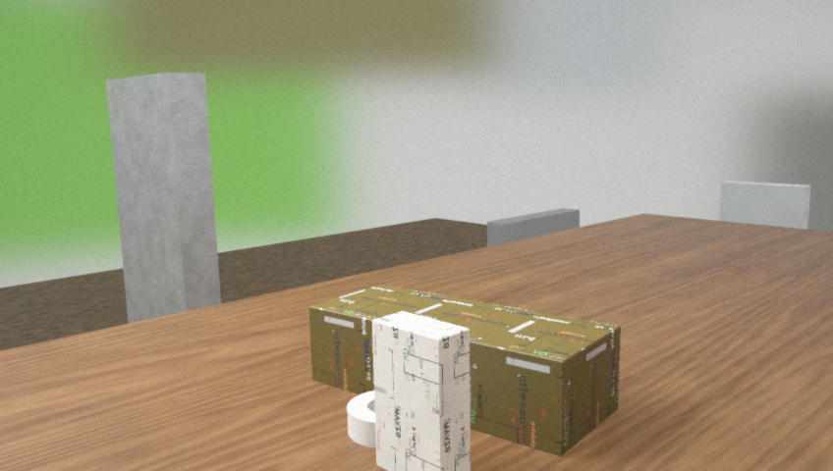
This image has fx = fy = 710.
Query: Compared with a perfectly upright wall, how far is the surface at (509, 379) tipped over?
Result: approx. 0 deg
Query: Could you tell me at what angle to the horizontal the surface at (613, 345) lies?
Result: approx. 90 deg
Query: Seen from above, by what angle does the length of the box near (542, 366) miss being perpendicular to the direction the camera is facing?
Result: approx. 38 deg
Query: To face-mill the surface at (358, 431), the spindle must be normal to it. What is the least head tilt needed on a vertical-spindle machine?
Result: approx. 90 deg
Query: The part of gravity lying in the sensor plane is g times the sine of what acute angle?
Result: approx. 80 deg
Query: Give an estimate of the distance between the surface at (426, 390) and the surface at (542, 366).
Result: approx. 9.2 centimetres
